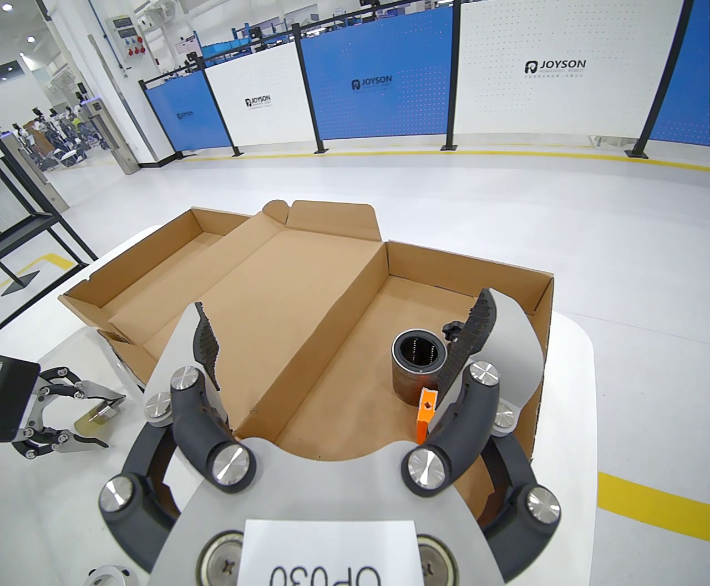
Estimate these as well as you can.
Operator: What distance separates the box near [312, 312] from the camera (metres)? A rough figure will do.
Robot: 0.33 metres
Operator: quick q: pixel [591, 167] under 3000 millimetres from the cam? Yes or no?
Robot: yes
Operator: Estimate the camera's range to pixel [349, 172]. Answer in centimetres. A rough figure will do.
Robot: 242 centimetres
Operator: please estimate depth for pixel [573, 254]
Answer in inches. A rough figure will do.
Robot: 48 inches
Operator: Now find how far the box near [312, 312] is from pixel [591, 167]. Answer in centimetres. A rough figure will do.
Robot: 251 centimetres
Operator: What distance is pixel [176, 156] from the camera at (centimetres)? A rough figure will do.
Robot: 424 centimetres
